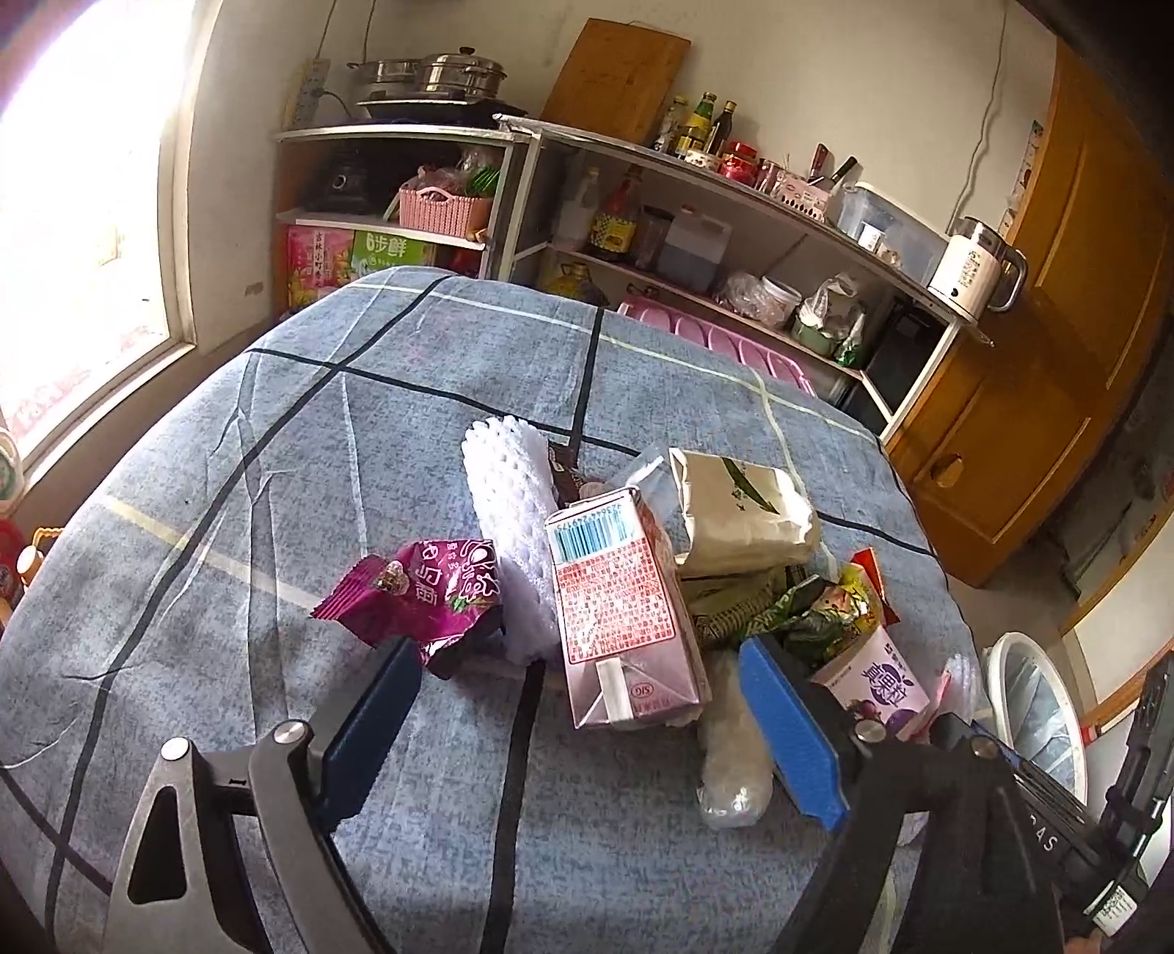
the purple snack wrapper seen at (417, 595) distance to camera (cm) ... 13
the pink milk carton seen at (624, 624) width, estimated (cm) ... 4
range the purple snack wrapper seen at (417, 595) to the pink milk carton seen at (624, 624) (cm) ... 6
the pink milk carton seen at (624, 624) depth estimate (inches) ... 5
